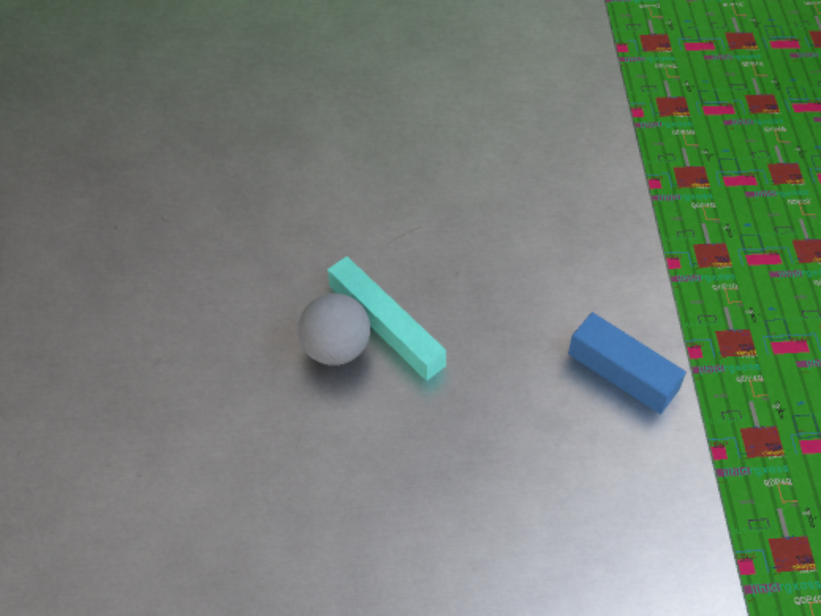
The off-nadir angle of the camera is 34°.
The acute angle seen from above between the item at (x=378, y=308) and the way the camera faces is 41°.
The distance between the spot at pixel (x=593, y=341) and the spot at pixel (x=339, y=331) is 5.5 inches.
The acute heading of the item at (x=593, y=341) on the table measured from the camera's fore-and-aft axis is 50°.
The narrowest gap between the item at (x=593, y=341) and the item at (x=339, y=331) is 4.4 inches.
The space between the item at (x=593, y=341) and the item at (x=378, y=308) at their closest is 2.8 inches.
